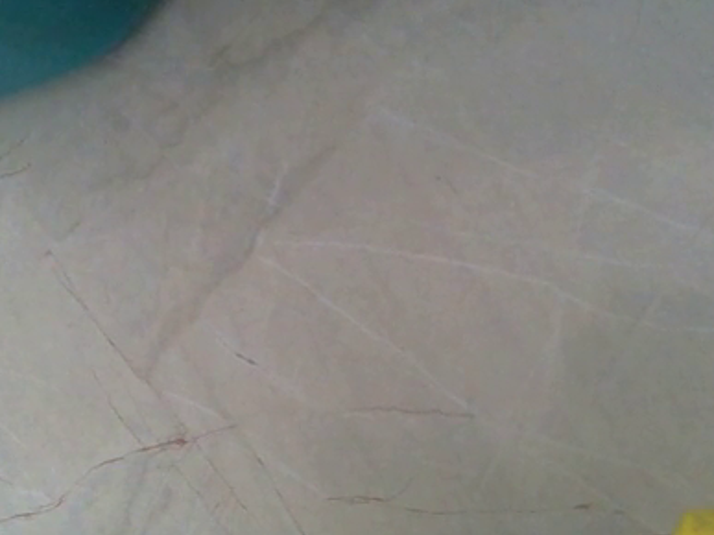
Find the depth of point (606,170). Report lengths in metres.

0.129 m

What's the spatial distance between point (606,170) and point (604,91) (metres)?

0.014 m

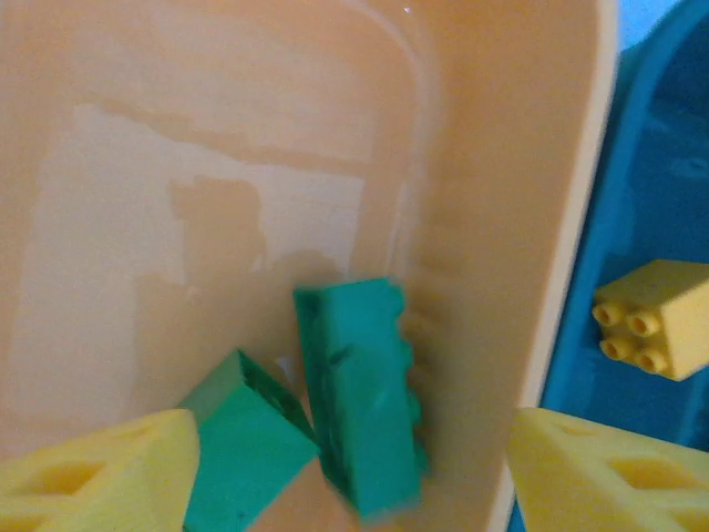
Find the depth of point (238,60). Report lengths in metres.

0.131 m

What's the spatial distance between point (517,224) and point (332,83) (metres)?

0.074 m

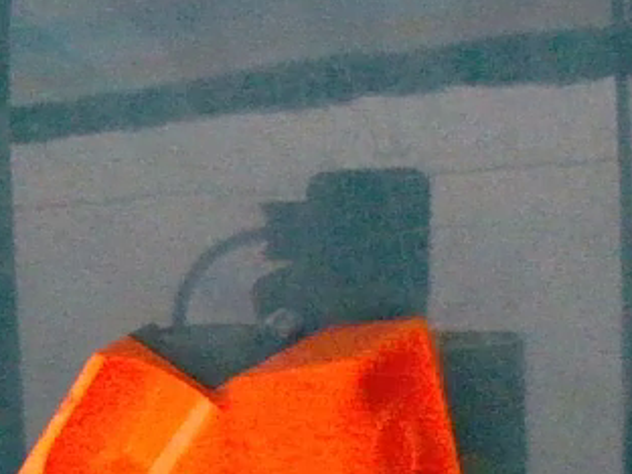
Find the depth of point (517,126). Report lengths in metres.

0.138 m

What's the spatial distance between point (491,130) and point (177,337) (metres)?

0.065 m

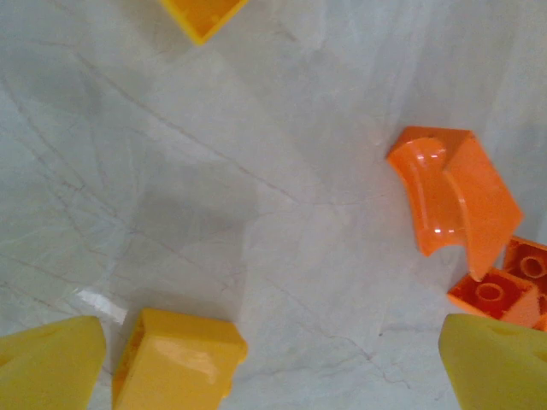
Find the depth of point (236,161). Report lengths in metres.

0.121 m

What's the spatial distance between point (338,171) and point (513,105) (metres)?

0.118 m

